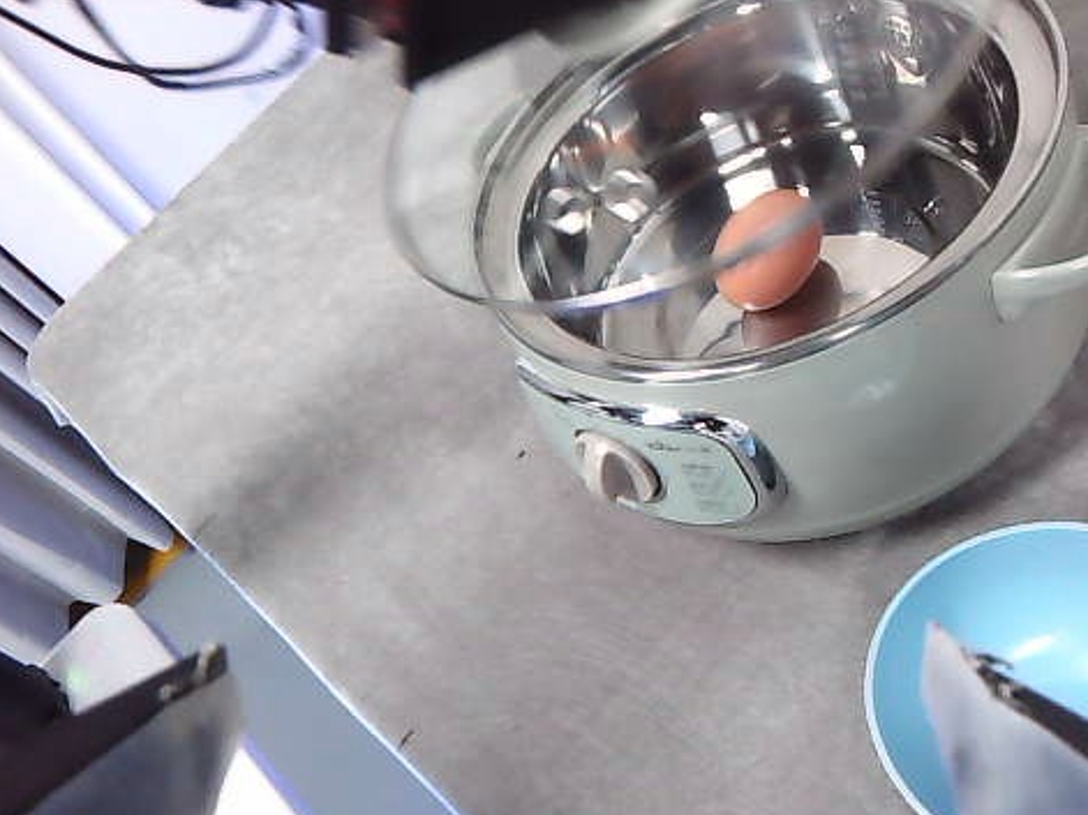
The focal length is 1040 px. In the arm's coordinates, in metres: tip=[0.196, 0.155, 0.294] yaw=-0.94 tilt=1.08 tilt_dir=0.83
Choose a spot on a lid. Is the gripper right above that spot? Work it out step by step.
Lid: at (666, 151)
Spot straight below the gripper: below the image
Error right in the image ~ -0.022 m
Error up in the image ~ 0.355 m
Image right, in the arm's axes = (cos(yaw), sin(yaw)) = (cos(-0.94), sin(-0.94)) = (0.590, -0.808)
Image up, in the arm's axes = (-sin(yaw), cos(yaw)) = (0.808, 0.590)
Move = error right * image right + error up * image up = -0.022 * (0.590, -0.808) + 0.355 * (0.808, 0.590) = (0.274, 0.227) m
Goal = tip + move = (0.196, 0.155) + (0.274, 0.227) = (0.470, 0.382) m
Distance to move = sqrt(0.274**2 + 0.227**2) = 0.356 m
Lined up (within 0.02 m)? 0.356 >= 0.02, so no
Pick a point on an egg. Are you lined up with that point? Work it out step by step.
Egg: at (763, 280)
Spot straight below the gripper: below the image
Error right in the image ~ 0.011 m
Error up in the image ~ 0.281 m
Image right, in the arm's axes = (cos(yaw), sin(yaw)) = (cos(-0.94), sin(-0.94)) = (0.590, -0.808)
Image up, in the arm's axes = (-sin(yaw), cos(yaw)) = (0.808, 0.590)
Move = error right * image right + error up * image up = 0.011 * (0.590, -0.808) + 0.281 * (0.808, 0.590) = (0.234, 0.157) m
Goal = tip + move = (0.196, 0.155) + (0.234, 0.157) = (0.430, 0.312) m
Distance to move = sqrt(0.234**2 + 0.157**2) = 0.282 m
Lined up (within 0.02 m)? 0.282 >= 0.02, so no
